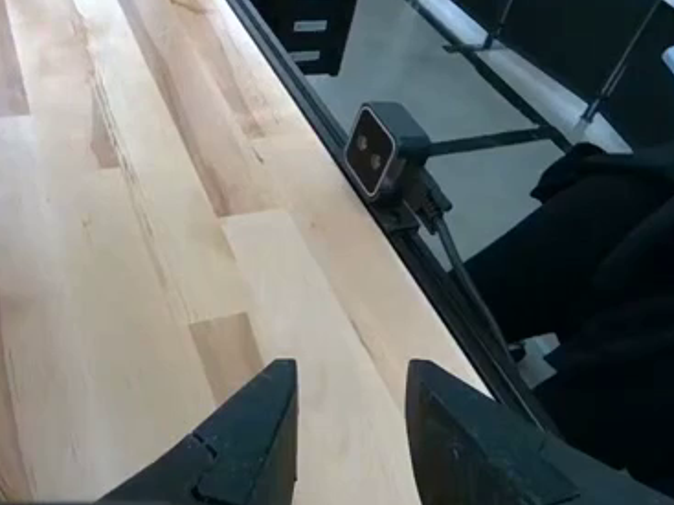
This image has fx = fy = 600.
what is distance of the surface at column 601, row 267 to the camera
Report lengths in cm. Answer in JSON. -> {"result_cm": 72.8}
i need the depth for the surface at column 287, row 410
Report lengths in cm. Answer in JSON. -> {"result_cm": 8.4}
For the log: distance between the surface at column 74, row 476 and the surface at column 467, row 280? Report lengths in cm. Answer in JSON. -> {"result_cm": 22.4}
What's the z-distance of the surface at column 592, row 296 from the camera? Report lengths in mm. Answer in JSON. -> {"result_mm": 752}
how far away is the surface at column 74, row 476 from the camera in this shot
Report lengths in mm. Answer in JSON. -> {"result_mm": 228}
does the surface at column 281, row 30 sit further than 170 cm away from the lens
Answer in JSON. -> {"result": false}
